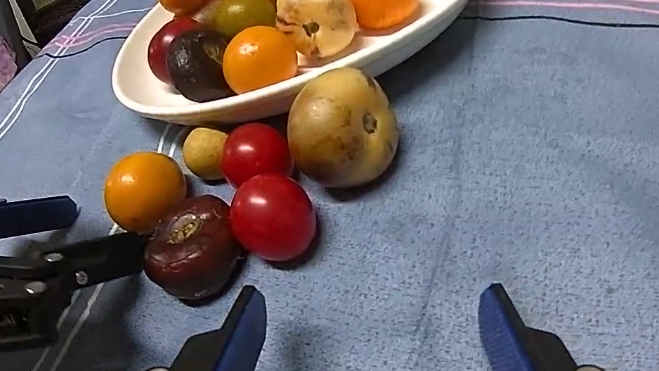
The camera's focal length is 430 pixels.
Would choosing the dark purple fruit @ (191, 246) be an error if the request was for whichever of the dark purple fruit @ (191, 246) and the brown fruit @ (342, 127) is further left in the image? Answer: No.
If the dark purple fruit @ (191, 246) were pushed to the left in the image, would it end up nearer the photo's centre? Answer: No.
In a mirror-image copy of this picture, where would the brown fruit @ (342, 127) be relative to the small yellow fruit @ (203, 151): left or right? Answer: Left.
